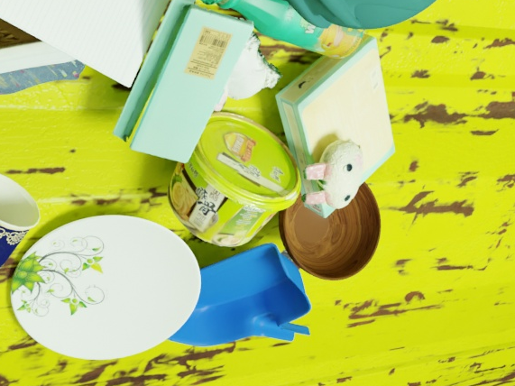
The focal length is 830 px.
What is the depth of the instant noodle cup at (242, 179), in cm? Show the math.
Endpoints: (271, 131), (197, 238)
Real size ~ 14.9 cm
Apparent size = sqrt((271 - 197)**2 + (238 - 131)**2) = 130 px
Distance from the camera = focal length * real size / apparent size = 830 * 14.9 / 130 = 95.1 cm
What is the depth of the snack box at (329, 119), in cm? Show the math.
Endpoints: (321, 57), (354, 195)
Real size ~ 17.4 cm
Apparent size = sqrt((354 - 321)**2 + (195 - 57)**2) = 142 px
Distance from the camera = focal length * real size / apparent size = 830 * 17.4 / 142 = 101.7 cm
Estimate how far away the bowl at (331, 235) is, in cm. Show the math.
Endpoints: (282, 241), (380, 217)
Real size ~ 13.5 cm
Apparent size = sqrt((380 - 282)**2 + (241 - 217)**2) = 101 px
Distance from the camera = focal length * real size / apparent size = 830 * 13.5 / 101 = 110.9 cm
